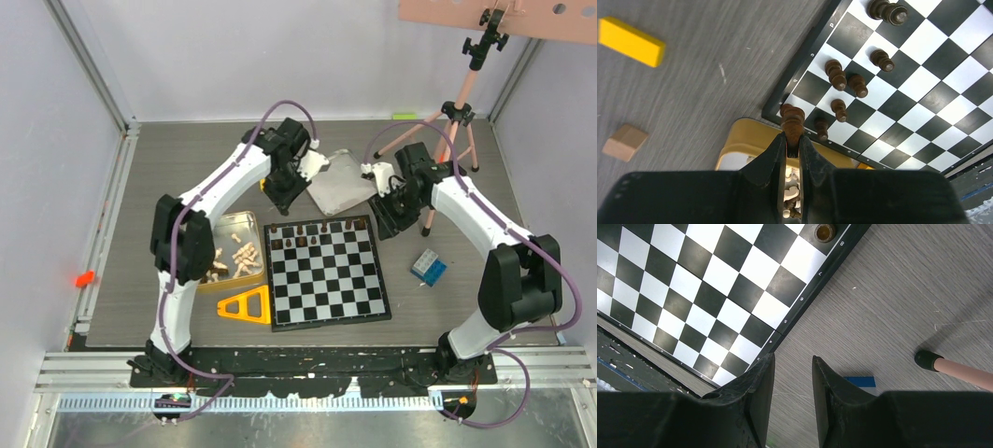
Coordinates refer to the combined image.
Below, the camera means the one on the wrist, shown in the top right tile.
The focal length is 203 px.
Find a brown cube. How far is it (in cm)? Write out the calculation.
Location: (624, 142)
Opposite edges: (617, 158), (633, 127)
Size in pixels = √((633 − 617)² + (158 − 127)²) = 35 px
Real size ≈ 4.2 cm
Distance = focal length × real size ÷ size in pixels = 203 × 4.2 ÷ 35 = 24.4 cm
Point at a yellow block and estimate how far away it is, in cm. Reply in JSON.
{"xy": [630, 41], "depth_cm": 18.9}
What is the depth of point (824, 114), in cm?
23.5
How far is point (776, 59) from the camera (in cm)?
21.4
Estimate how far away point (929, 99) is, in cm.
22.4
